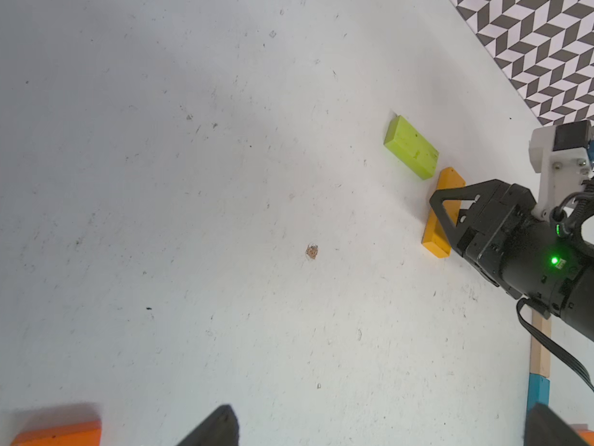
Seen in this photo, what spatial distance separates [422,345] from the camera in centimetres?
29.3

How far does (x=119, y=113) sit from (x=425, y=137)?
280 mm

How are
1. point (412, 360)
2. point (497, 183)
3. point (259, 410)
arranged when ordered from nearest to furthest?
1. point (259, 410)
2. point (497, 183)
3. point (412, 360)

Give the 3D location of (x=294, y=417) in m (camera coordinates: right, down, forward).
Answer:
(0.000, 0.128, 0.229)

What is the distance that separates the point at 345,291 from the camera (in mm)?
264

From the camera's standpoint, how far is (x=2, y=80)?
0.194 meters

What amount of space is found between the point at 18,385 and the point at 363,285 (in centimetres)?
20.8

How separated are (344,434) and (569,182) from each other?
10.12 inches

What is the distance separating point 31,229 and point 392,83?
305mm

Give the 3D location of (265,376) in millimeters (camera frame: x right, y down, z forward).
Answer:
(-19, 97, 225)

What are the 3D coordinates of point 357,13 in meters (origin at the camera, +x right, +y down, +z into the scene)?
(0.063, -0.197, 0.322)

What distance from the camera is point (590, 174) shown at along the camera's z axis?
8.45 inches

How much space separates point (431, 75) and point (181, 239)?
32.9 centimetres

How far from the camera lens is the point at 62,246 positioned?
19.3cm

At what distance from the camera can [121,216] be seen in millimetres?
206

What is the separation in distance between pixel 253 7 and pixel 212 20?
0.039 m

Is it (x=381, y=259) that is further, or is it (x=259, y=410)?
(x=381, y=259)

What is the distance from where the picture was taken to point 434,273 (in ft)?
1.039

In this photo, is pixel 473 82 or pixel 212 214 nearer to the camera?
pixel 212 214

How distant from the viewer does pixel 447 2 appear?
0.413 m

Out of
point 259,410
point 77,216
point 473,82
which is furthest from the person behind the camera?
point 473,82

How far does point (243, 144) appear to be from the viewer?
9.65 inches

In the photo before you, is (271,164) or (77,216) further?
(271,164)
